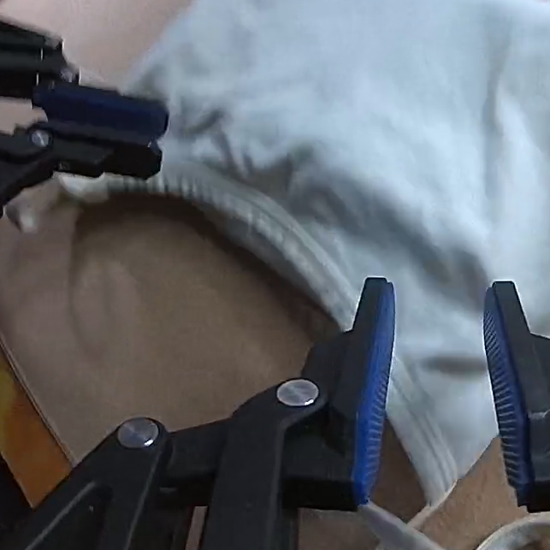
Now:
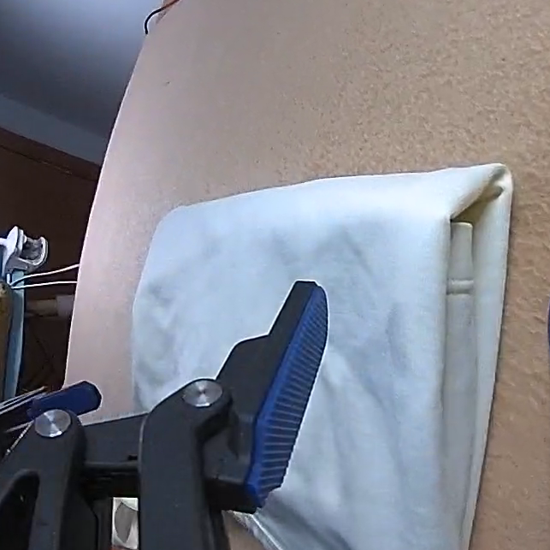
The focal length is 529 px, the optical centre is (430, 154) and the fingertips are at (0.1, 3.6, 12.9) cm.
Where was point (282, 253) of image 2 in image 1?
[490, 16]
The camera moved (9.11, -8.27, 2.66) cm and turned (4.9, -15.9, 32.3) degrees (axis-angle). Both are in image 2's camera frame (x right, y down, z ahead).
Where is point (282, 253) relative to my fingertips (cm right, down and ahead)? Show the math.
Match in image 1: (490, 16)
Lens distortion: small
With the camera's turn undone = (490, 16) rotated by (-4.9, 15.9, -32.3) degrees = (560, 4)
Disparity in x = 560 - 282 = 278 px
Pixels from centre = 560 - 430 = 130 px
Depth = (focal length × move right - pixels from centre × move ahead) / disparity = (529 × 9.11 - 130 × 2.66) / 278 = (4819.19 - 345.8) / 278 = 4473.39 / 278 = 16.1 cm
Right of the camera ≈ -4.7 cm
Down from the camera ≈ 3.2 cm
Offset = (right, down, depth) - fingertips = (-4.7, 3.2, 16.1) - (0.1, 3.6, 12.9) = (-4.8, -0.4, 3.2) cm
Would closing now pinch that exact spot? no
